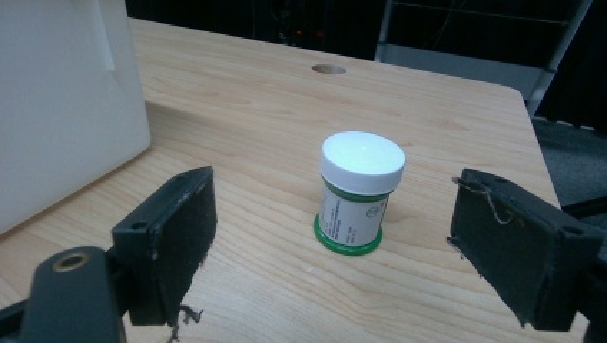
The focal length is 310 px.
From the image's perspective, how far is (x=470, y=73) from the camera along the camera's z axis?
1.33 m

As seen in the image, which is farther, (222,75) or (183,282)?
(222,75)

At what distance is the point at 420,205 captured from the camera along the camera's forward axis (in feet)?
0.68

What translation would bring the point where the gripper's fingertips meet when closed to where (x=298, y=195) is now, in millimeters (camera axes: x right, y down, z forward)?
(-12, 9, 95)

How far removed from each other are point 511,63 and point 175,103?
1.46 metres

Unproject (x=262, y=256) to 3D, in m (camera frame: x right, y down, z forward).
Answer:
(-0.021, 0.045, 0.163)

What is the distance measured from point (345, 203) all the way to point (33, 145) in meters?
0.16

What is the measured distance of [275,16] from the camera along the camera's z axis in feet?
5.33

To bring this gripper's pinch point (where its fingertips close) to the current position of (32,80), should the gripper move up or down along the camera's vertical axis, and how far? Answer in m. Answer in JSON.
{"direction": "up", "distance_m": 0.050}

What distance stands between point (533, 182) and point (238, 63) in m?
0.37

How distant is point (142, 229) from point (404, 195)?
0.18 meters

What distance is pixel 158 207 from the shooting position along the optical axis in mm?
70

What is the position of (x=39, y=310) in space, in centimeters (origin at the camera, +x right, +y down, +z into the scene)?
(-4.1, 2.2, 4.8)

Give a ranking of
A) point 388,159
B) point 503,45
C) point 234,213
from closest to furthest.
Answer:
point 388,159, point 234,213, point 503,45

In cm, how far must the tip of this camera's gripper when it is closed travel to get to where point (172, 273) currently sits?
6.0

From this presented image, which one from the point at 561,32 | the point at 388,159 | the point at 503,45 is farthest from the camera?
the point at 503,45

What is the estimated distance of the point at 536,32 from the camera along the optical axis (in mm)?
1383

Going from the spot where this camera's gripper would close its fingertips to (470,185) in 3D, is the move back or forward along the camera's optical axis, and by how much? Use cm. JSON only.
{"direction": "back", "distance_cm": 2.6}

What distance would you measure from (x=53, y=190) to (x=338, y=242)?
0.16m

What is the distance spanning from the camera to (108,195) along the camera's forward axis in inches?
7.66

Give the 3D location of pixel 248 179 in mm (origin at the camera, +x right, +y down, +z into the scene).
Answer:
(-38, 6, 218)

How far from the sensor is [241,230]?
177mm

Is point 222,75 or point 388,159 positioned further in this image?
point 222,75

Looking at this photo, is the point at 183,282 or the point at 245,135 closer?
the point at 183,282

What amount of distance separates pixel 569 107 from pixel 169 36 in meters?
1.87

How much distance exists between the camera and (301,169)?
9.13 inches

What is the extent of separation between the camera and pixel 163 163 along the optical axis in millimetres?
226
